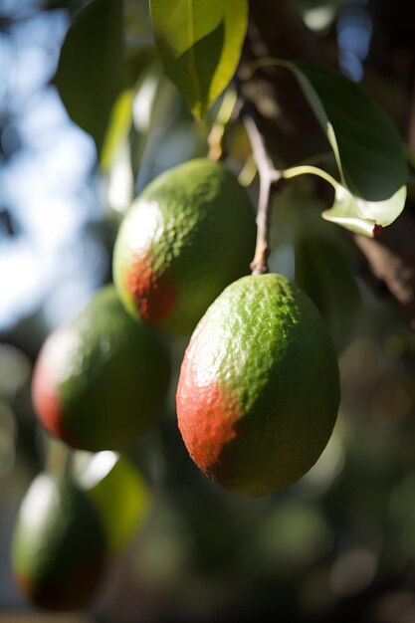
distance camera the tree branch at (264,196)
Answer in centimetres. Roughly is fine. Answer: 54 centimetres.
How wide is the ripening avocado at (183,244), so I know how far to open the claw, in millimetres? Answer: 65 millimetres.
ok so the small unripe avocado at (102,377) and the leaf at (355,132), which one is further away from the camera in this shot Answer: The small unripe avocado.
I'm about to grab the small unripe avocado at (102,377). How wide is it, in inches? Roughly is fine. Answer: 3 inches.
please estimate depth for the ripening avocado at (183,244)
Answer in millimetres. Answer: 549 millimetres.
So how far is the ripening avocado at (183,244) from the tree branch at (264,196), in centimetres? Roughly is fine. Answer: 5 centimetres.
